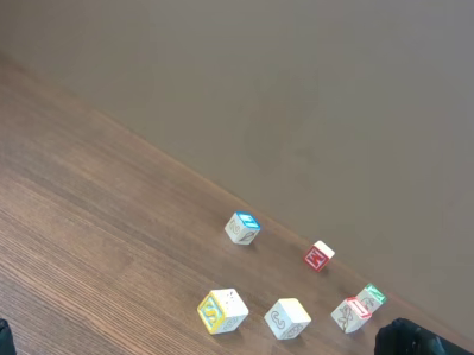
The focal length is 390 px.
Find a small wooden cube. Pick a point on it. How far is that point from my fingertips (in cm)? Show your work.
Where the fingertips would meet: pixel (201, 339), depth ≈ 9.5 cm
Small wooden cube: pixel (286, 318), depth ≈ 38.5 cm
Forward = object depth − fingertip depth = 38.5 − 9.5 = 29.0 cm
Right of the fingertips ≈ 8.2 cm
Down from the fingertips ≈ 8.2 cm
Straight-line distance = √(forward² + right² + down²) = √(29.0² + 8.2² + 8.2²) = 31.2 cm
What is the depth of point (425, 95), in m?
0.521
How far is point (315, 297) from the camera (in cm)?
50.0
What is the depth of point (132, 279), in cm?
35.4
